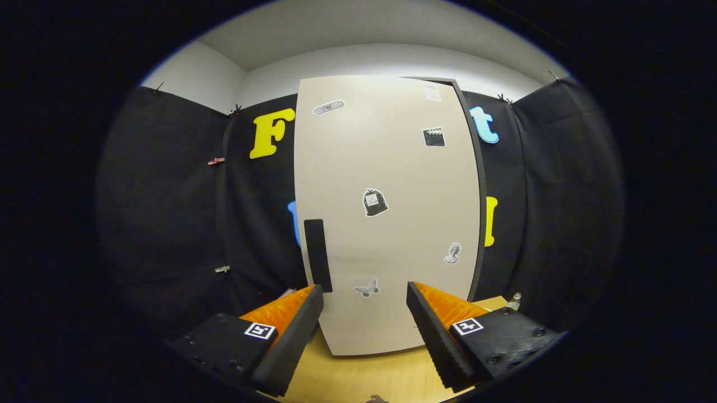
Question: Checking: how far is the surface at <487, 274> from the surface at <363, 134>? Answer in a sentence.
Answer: The direct distance between the surface at <487, 274> and the surface at <363, 134> works out to 100 centimetres.

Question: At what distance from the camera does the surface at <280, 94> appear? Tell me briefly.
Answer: The depth of the surface at <280, 94> is 77 centimetres.

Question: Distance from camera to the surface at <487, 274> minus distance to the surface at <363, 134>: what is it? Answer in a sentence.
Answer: The range offset of the surface at <487, 274> beyond the surface at <363, 134> is 50 centimetres.

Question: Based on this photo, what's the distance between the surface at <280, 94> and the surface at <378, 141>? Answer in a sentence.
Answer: The surface at <378, 141> lies at a distance from the surface at <280, 94> of about 94 centimetres.

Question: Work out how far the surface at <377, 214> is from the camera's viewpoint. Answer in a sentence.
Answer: The distance from the camera to the surface at <377, 214> is 28 centimetres.

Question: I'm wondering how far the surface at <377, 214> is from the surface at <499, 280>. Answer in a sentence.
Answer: The actual distance between the surface at <499, 280> and the surface at <377, 214> is close to 101 centimetres.

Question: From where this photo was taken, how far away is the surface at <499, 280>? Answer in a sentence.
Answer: Measured from the camera, the surface at <499, 280> is 76 centimetres away.

